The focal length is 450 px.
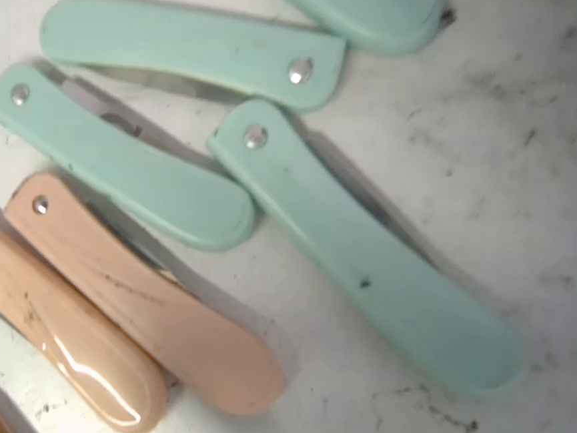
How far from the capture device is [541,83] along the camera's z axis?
0.492 ft

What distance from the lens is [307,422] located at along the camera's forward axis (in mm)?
137

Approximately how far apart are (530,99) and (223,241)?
91 millimetres

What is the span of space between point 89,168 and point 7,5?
0.234ft

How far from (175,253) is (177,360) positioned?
0.102 feet

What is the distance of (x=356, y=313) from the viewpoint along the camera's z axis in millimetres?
141

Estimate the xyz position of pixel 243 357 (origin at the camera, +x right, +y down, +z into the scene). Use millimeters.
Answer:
(-13, 37, 128)

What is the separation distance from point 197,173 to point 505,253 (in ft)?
0.282

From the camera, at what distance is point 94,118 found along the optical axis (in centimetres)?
13.4

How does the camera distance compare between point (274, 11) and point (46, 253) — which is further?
point (274, 11)

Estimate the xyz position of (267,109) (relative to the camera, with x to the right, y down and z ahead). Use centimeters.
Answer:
(-0.7, -3.0, 13.7)

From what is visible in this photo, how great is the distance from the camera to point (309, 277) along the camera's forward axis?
0.465 feet

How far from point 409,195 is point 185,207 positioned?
0.064m

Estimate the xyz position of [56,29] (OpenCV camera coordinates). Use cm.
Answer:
(-7.6, -5.9, 13.5)

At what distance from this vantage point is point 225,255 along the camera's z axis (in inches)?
5.56

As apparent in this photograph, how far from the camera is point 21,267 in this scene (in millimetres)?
127

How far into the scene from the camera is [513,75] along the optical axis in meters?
0.150

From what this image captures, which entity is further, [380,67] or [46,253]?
[380,67]

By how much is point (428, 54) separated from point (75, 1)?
0.361 feet

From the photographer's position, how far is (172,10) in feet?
0.451
